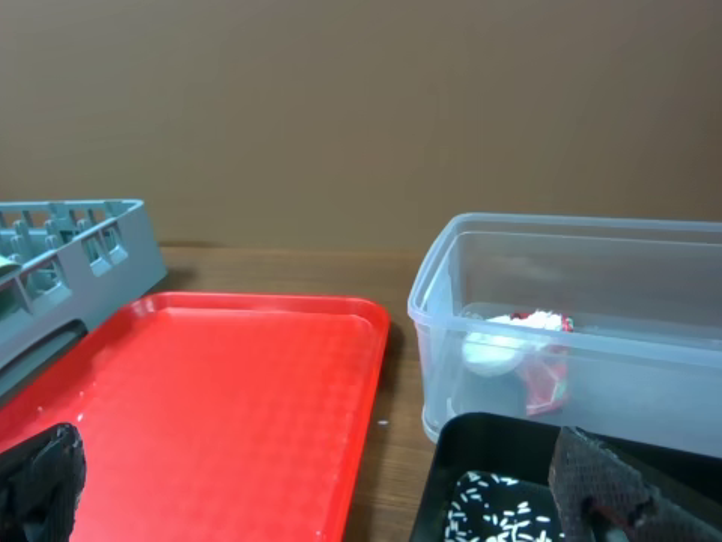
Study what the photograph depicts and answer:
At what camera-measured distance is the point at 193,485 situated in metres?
0.314

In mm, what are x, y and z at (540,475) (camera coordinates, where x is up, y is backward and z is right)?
(-123, -303, 107)

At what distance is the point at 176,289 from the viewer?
0.587 meters

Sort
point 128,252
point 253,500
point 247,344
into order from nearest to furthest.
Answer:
point 253,500
point 247,344
point 128,252

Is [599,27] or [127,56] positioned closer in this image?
[599,27]

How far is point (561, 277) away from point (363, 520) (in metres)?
0.262

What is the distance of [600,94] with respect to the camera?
20.09 inches

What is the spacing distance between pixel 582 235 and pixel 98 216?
569mm

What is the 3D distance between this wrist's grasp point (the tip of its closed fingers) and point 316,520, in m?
0.227

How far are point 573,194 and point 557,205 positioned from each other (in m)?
0.020

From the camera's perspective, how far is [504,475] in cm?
31.2

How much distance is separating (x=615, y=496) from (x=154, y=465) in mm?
330

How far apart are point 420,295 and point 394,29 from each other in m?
0.336

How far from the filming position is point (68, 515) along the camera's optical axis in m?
0.085

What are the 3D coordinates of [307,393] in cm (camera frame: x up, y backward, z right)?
(-9.9, -39.4, -4.4)

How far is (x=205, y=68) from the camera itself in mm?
585

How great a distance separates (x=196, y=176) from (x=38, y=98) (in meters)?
0.263

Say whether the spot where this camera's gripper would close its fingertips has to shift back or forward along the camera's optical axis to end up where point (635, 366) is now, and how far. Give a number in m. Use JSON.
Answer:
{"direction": "forward", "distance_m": 0.168}

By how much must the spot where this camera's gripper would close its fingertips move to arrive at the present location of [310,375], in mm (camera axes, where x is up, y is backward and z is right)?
(-54, -319, -35)

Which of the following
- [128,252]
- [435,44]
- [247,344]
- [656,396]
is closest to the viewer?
[656,396]

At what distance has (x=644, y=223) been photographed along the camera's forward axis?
0.399 m

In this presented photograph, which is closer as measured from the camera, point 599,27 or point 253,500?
point 253,500

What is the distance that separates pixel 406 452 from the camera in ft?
1.109

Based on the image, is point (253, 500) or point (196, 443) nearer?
point (253, 500)

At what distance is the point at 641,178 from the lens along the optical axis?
54.0cm

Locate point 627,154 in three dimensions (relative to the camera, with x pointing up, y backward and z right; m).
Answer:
(0.121, -0.531, 0.276)

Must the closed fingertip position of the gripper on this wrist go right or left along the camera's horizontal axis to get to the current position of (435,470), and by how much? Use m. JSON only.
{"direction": "right", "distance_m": 0.049}
